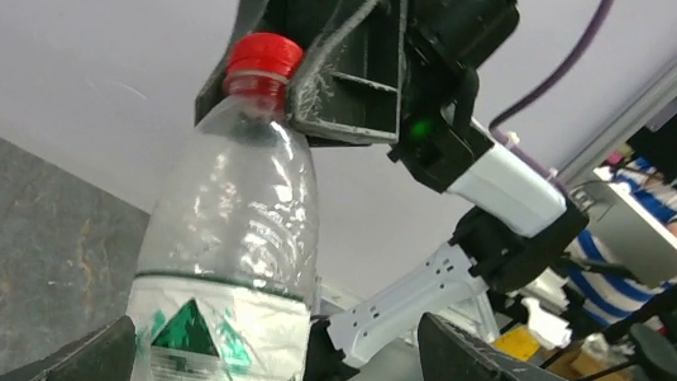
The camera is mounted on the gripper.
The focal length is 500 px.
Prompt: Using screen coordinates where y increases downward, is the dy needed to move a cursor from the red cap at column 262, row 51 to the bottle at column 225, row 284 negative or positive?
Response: Positive

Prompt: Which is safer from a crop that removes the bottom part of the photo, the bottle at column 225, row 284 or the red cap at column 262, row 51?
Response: The red cap

